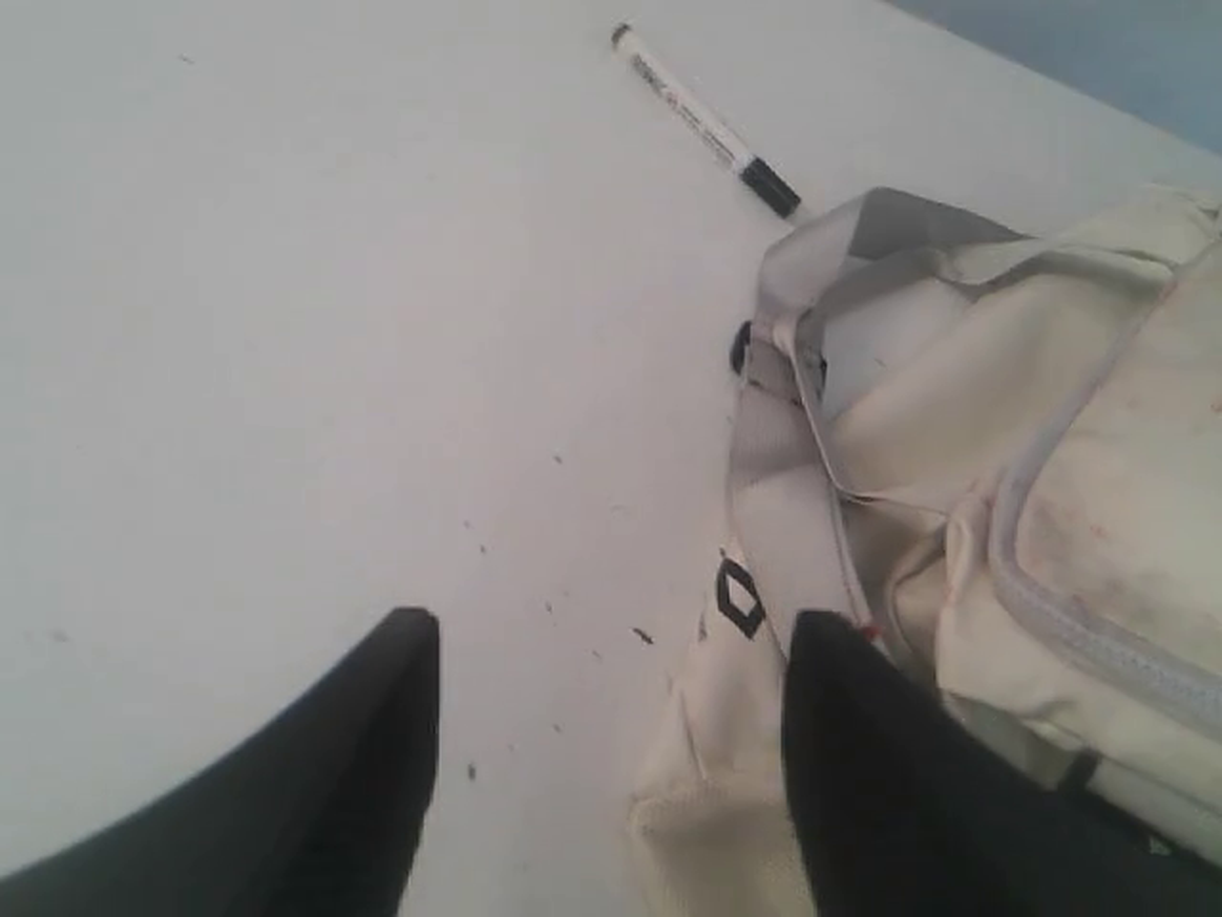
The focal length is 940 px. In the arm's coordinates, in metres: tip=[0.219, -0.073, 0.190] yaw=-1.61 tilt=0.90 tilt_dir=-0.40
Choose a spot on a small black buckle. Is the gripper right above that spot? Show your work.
Small black buckle: pixel (739, 602)
Going straight down, the gripper lands at: (339, 794)
Gap right in the picture ≈ 0.121 m
Gap up in the picture ≈ 0.063 m
Picture right, in the arm's axes = (cos(yaw), sin(yaw)) = (cos(-1.61), sin(-1.61)) = (-0.039, -0.999)
Picture up, in the arm's axes = (-sin(yaw), cos(yaw)) = (0.999, -0.039)
Move = gap right * picture right + gap up * picture up = 0.121 * (-0.039, -0.999) + 0.063 * (0.999, -0.039) = (0.058, -0.123) m
Goal = tip + move = (0.219, -0.073) + (0.058, -0.123) = (0.277, -0.196) m
Length of the move = sqrt(0.058^2 + (-0.123)^2) = 0.136 m
Lined up (within 0.02 m)? 0.136 >= 0.02, so no
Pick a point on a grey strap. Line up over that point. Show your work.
Grey strap: pixel (869, 239)
Going straight down, the gripper lands at: (339, 794)
Gap right in the picture ≈ 0.231 m
Gap up in the picture ≈ 0.274 m
Picture right, in the arm's axes = (cos(yaw), sin(yaw)) = (cos(-1.61), sin(-1.61)) = (-0.039, -0.999)
Picture up, in the arm's axes = (-sin(yaw), cos(yaw)) = (0.999, -0.039)
Move = gap right * picture right + gap up * picture up = 0.231 * (-0.039, -0.999) + 0.274 * (0.999, -0.039) = (0.265, -0.241) m
Goal = tip + move = (0.219, -0.073) + (0.265, -0.241) = (0.484, -0.314) m
Length of the move = sqrt(0.265^2 + (-0.241)^2) = 0.358 m
Lined up to begin with (within 0.02 m)? 0.358 >= 0.02, so no
